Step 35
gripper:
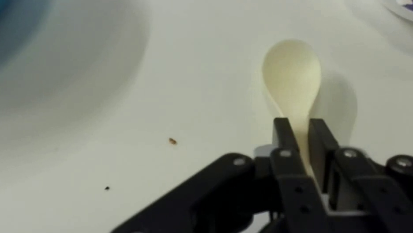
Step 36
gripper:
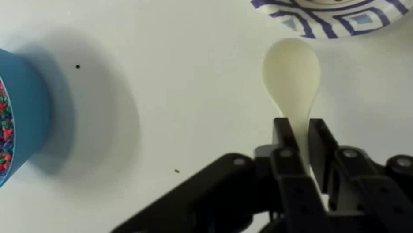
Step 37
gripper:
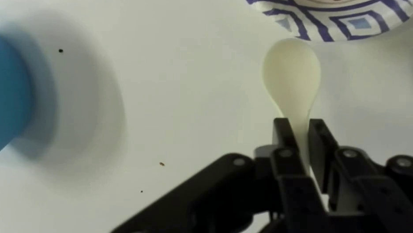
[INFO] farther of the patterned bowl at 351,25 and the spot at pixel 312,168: the patterned bowl at 351,25
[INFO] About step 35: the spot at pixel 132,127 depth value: 0.20 m
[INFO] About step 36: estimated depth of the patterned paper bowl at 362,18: 0.21 m
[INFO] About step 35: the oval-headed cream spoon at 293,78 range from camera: 0.20 m
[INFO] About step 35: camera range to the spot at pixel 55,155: 0.20 m
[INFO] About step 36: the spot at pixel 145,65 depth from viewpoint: 0.32 m
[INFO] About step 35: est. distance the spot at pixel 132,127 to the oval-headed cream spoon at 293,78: 0.10 m
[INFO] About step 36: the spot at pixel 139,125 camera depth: 0.34 m
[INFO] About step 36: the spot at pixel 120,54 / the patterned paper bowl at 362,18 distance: 0.23 m
